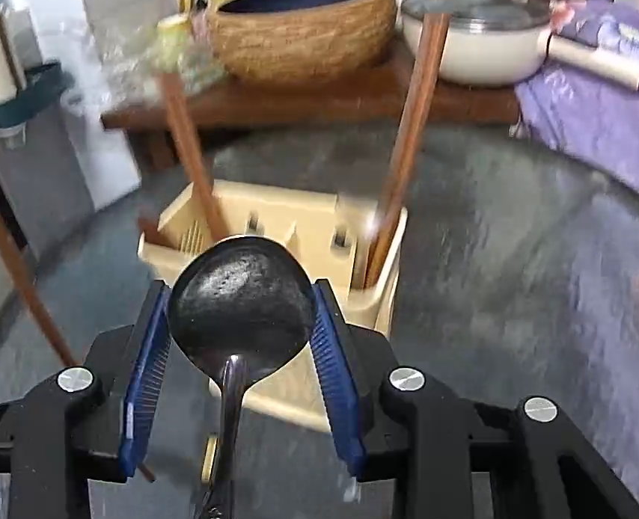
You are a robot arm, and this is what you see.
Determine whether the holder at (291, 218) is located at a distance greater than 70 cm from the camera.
no
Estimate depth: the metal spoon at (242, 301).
11.5 cm
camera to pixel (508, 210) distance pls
48.3 cm
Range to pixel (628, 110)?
56.4 cm
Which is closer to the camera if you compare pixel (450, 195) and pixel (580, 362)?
pixel (580, 362)
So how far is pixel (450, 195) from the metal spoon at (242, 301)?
44.6 cm
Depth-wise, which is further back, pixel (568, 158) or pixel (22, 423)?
pixel (568, 158)
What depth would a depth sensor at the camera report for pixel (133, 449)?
7.1 cm
